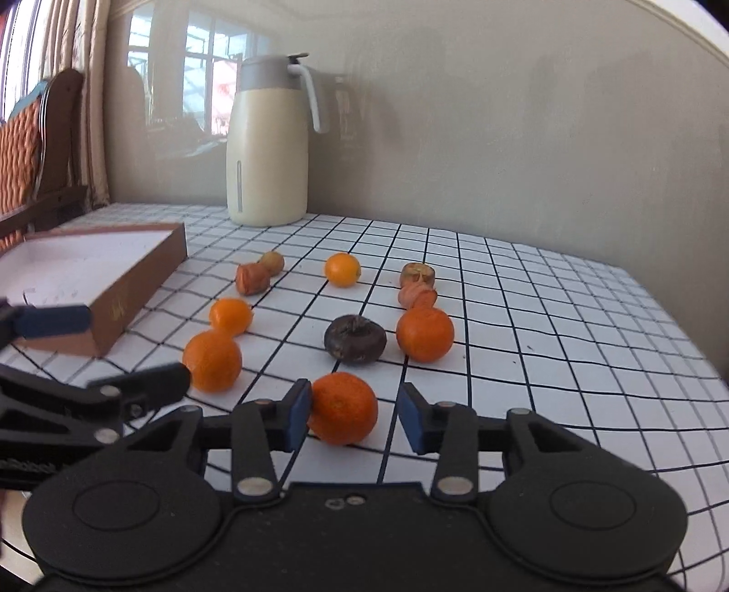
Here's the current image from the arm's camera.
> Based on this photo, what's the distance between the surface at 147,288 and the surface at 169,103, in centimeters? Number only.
54.6
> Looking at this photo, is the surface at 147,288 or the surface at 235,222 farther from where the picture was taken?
surface at 235,222
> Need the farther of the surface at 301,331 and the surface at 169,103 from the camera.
surface at 169,103
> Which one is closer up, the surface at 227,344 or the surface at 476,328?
surface at 227,344
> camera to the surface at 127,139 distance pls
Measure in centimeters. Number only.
61.9
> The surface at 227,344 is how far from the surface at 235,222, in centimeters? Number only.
37.4
